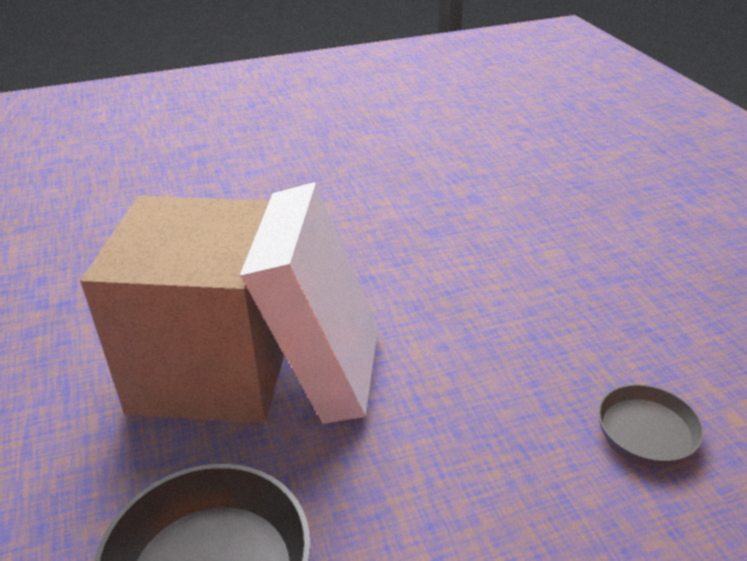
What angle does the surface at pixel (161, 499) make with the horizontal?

About 71°

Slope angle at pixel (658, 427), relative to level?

About 0°

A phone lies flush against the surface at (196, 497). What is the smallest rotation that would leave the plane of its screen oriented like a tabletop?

About 60°

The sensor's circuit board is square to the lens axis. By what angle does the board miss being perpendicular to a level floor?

About 37°

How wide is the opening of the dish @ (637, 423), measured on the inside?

About 62 mm

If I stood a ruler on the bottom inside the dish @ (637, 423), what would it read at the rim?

About 10 mm

